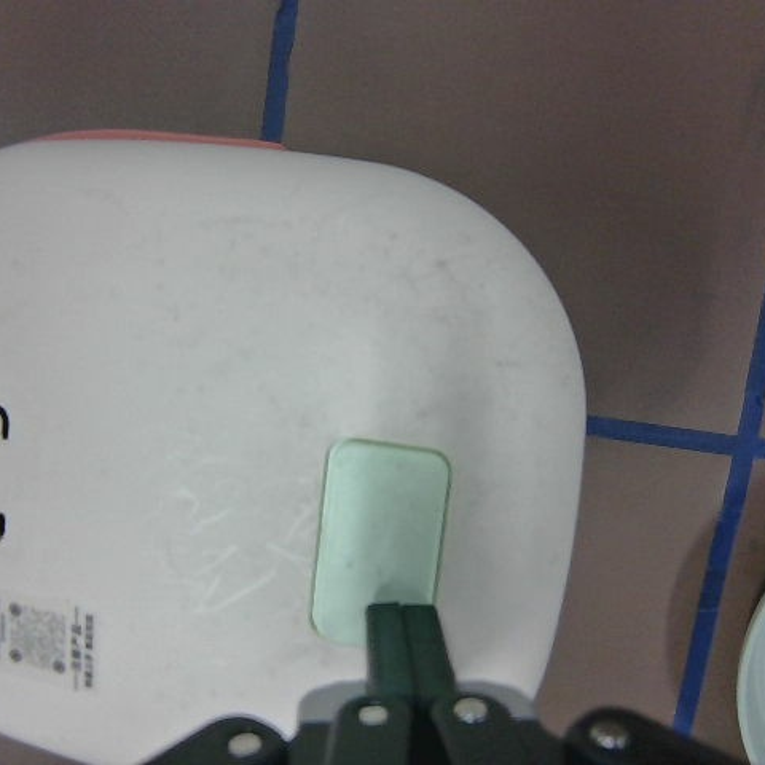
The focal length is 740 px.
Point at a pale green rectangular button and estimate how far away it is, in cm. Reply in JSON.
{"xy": [386, 490], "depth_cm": 17.6}
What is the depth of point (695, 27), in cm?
33.2
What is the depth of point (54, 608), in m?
0.190
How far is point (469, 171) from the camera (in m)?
0.348
